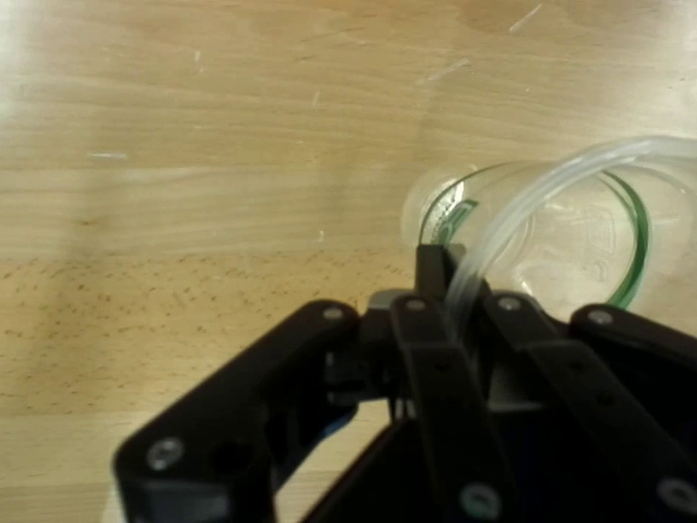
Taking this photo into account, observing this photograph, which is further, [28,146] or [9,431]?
[9,431]

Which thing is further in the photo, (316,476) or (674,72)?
(316,476)

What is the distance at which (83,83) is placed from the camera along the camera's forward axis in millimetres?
244

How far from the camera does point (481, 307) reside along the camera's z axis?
13.3 centimetres

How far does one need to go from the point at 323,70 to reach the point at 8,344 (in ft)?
0.687

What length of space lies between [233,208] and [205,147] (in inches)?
1.25

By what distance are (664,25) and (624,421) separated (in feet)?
0.795

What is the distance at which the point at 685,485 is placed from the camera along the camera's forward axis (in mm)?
70

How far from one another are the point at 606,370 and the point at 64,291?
25.4 centimetres

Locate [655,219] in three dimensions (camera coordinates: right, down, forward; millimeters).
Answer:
(165, -22, 281)

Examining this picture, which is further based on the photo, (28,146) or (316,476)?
(316,476)

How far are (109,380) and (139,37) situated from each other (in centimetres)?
17.1

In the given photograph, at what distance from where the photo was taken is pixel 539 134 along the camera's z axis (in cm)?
26.0

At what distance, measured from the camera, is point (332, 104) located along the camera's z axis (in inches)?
9.91

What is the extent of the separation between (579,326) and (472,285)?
3.1 cm

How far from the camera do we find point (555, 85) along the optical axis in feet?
0.835

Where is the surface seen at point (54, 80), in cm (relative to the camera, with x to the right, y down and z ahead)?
(-13.4, -8.3, 24.3)

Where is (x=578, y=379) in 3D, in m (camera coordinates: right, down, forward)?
(0.042, 0.021, 0.096)

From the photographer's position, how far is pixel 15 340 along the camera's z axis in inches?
10.71

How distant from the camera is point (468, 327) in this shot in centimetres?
14.4

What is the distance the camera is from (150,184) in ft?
0.842
